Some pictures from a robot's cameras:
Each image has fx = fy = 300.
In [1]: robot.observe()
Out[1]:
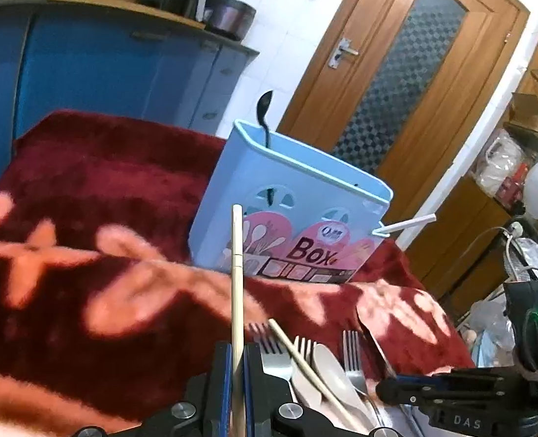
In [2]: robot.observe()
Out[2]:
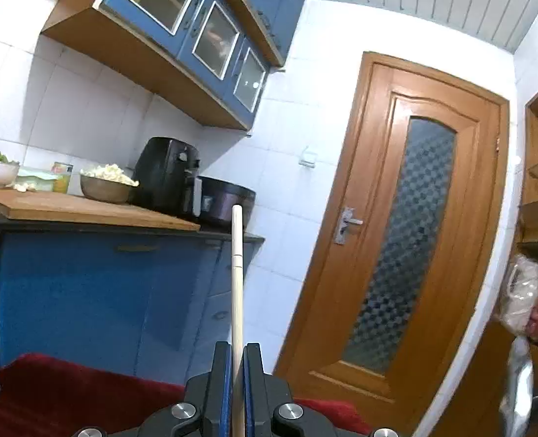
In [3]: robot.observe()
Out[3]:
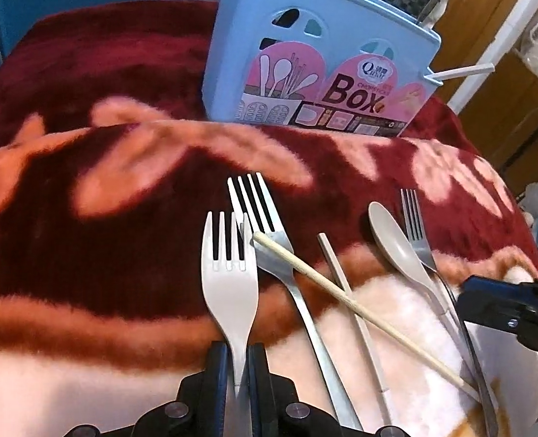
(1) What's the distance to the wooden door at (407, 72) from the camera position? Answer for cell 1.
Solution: around 128.4 centimeters
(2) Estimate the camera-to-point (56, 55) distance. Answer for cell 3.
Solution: around 21.3 centimeters
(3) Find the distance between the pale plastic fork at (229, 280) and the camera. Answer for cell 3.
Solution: around 13.3 centimeters
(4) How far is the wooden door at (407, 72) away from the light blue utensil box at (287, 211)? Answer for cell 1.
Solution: around 145.6 centimeters
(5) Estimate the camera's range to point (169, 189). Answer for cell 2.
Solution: around 105.9 centimeters
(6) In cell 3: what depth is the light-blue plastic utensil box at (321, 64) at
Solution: around 17.8 centimeters
